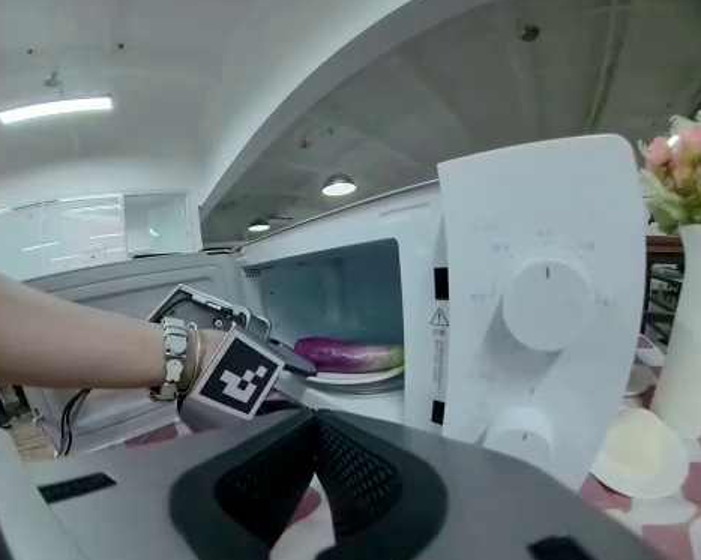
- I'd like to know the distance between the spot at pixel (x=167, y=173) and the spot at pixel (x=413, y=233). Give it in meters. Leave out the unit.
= 3.79
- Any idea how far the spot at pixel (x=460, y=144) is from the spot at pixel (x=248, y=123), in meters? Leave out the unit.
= 3.82
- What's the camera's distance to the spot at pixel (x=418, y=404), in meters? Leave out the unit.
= 0.17
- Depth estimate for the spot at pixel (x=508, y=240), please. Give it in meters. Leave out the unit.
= 0.10
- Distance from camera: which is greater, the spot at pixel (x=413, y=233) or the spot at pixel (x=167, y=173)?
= spot at pixel (x=167, y=173)
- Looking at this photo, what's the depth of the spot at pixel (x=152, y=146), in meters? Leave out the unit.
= 2.27
